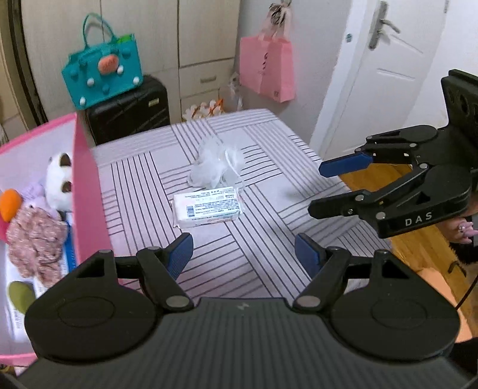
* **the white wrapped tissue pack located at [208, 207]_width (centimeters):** 4.3
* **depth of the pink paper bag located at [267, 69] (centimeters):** 86.5
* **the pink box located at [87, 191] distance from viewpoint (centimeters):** 20.7
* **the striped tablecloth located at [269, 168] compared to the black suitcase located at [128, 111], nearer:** striped tablecloth
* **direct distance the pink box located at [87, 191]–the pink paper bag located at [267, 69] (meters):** 0.875
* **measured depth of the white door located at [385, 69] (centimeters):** 76.9
